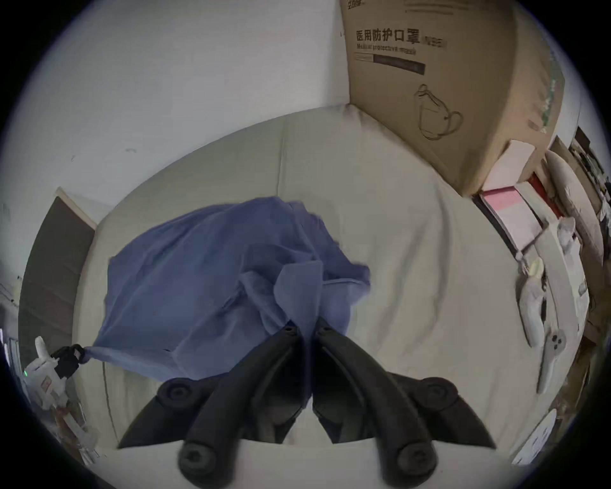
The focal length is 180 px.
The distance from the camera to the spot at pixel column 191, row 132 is 0.515 m.
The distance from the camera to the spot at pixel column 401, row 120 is 0.358 m.
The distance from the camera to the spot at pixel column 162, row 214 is 0.388 m.
